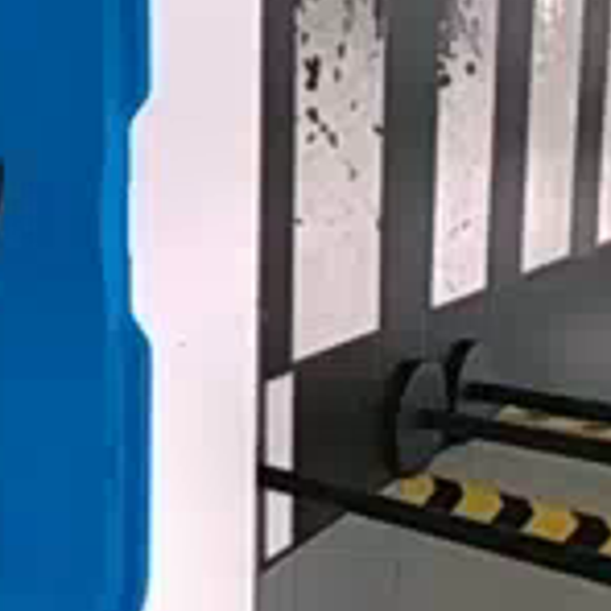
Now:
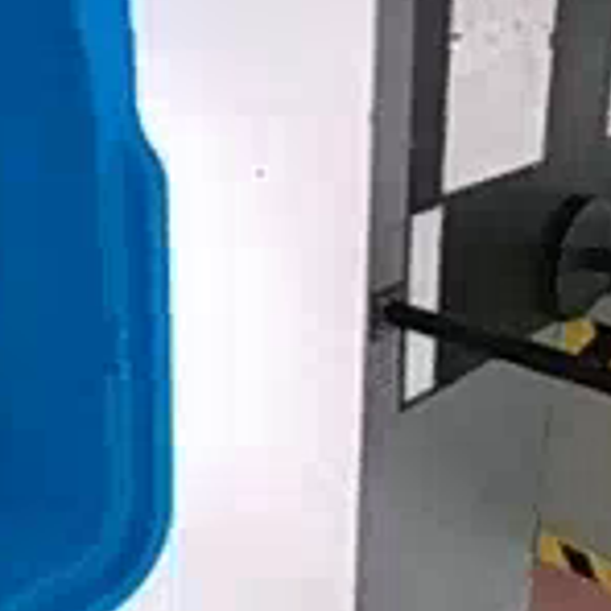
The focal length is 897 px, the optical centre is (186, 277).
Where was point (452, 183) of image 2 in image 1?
[300, 352]
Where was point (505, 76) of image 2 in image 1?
[342, 256]
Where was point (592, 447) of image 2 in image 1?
[439, 598]
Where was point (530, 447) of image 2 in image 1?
[383, 602]
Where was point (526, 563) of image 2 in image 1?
out of view
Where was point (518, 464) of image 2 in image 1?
out of view
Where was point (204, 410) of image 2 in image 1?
hidden
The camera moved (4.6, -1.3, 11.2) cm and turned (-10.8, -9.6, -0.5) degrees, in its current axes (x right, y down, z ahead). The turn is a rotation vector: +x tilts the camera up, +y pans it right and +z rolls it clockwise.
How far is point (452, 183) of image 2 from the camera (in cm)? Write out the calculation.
Match in image 1: (300, 352)
Lens distortion: small
Corrected for the turn = (300, 352) rotated by (10.8, 9.6, 0.5) degrees = (458, 183)
Parallax in x = 458 - 452 = 6 px, too small to triangulate
Depth by eye ≈ 183.5 cm
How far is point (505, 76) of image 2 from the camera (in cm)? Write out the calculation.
Match in image 1: (342, 256)
Lens distortion: small
Corrected for the turn = (342, 256) rotated by (10.8, 9.6, 0.5) degrees = (510, 81)
Parallax in x = 510 - 505 = 5 px, too small to triangulate
Depth by eye ≈ 186.8 cm
